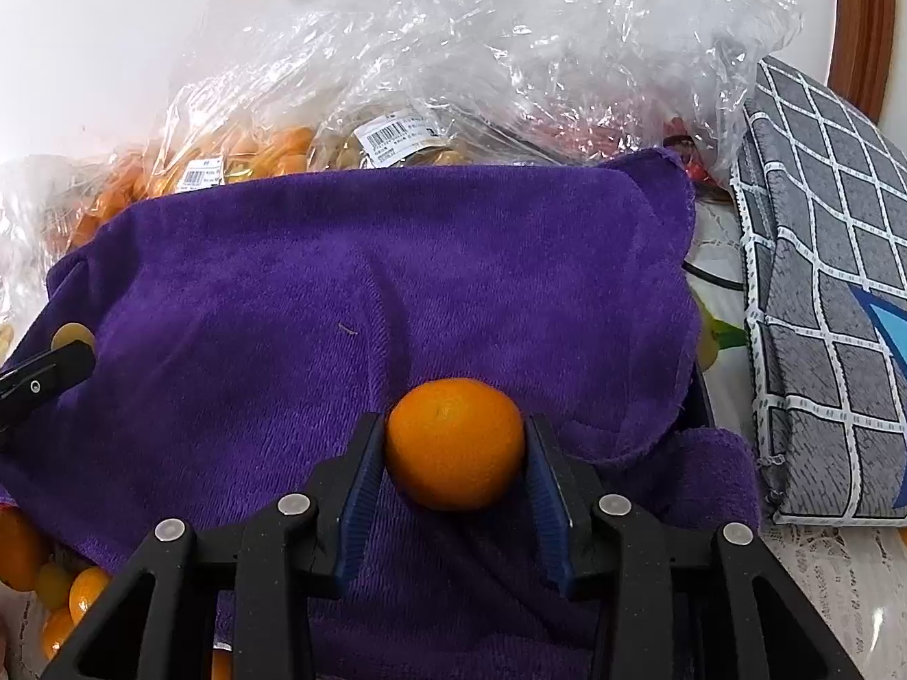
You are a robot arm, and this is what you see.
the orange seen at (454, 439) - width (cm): 3.6
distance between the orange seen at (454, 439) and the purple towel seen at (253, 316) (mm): 135
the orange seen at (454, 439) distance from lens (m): 0.100
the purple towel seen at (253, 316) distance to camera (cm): 18.9
